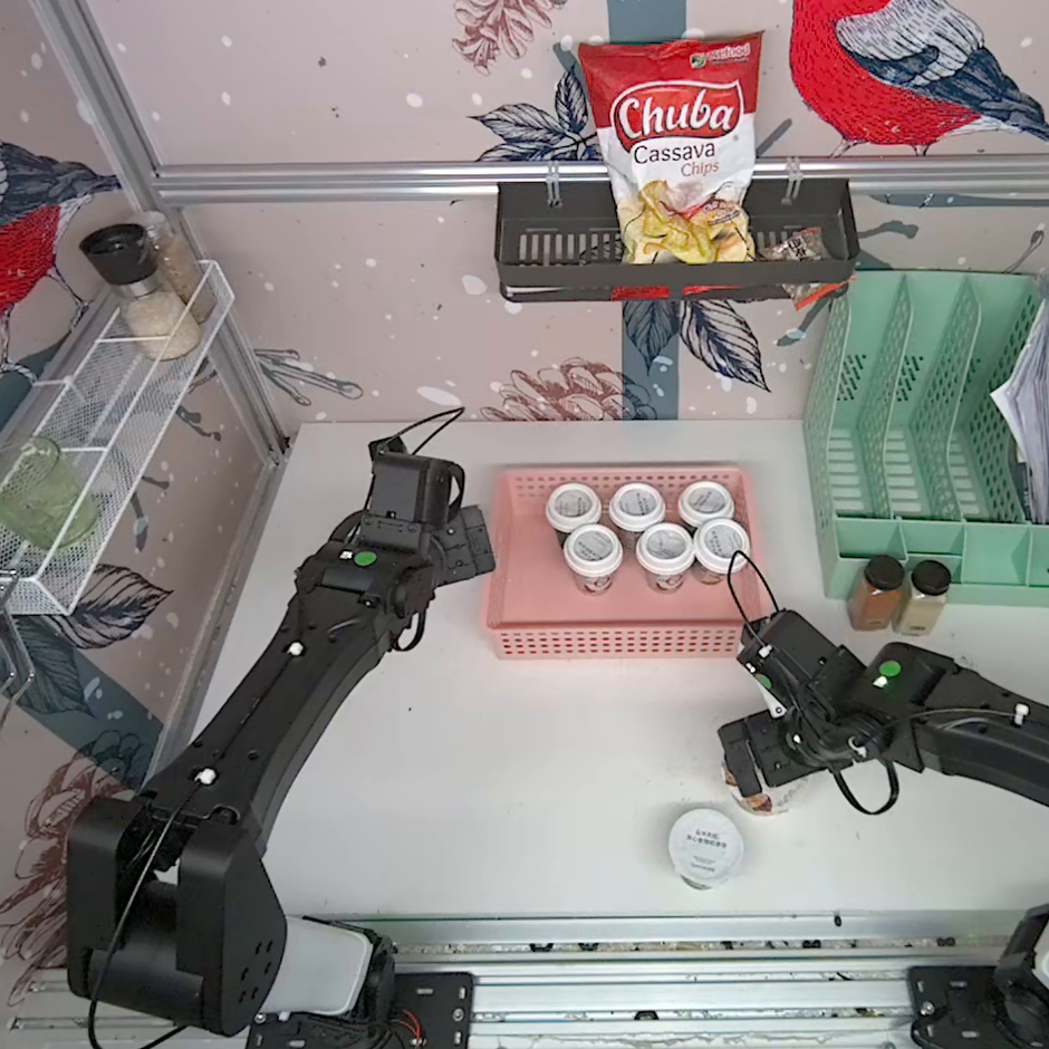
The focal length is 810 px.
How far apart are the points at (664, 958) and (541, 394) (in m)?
0.77
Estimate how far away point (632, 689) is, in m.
0.97
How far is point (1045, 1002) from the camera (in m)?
0.65
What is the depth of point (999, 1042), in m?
0.73
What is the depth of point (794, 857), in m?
0.84
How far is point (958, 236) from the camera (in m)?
1.05
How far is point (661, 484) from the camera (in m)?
1.09
